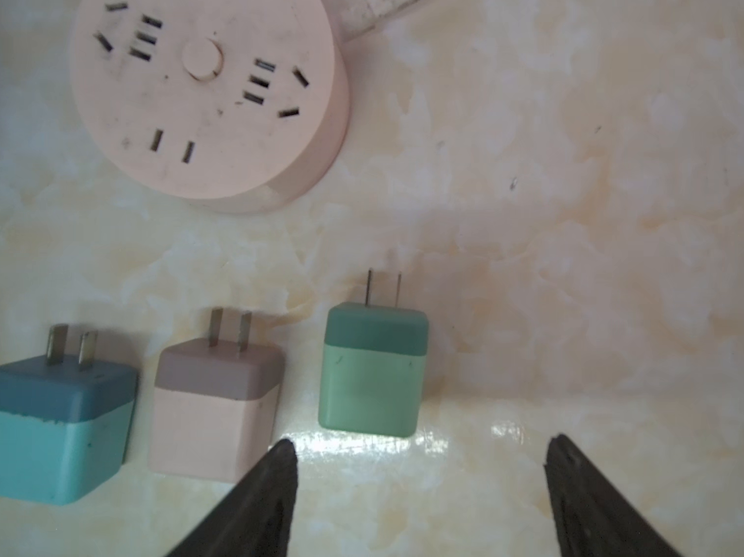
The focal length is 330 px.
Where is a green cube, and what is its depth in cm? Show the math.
Position in the image: (376, 338)
Edges: (323, 363), (423, 375)
Size in pixels = √((423 − 323)² + (375 − 363)²) = 101 px
Real size ≈ 4.0 cm
Depth = focal length × real size ÷ size in pixels = 330 × 4.0 ÷ 101 = 13.1 cm
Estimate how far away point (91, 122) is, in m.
0.124
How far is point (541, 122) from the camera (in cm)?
15.8
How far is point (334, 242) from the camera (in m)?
0.155
